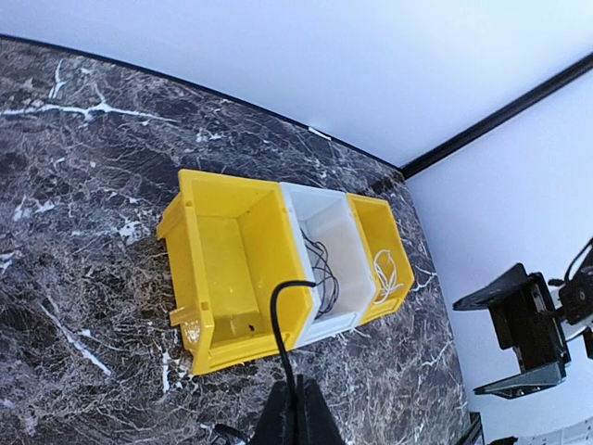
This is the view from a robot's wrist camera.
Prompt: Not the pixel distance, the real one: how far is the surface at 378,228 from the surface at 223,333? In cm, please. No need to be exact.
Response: 31cm

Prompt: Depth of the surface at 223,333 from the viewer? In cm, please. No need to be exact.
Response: 32cm

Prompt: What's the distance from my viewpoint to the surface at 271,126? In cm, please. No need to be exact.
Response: 52cm

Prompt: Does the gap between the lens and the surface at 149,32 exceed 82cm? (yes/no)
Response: no

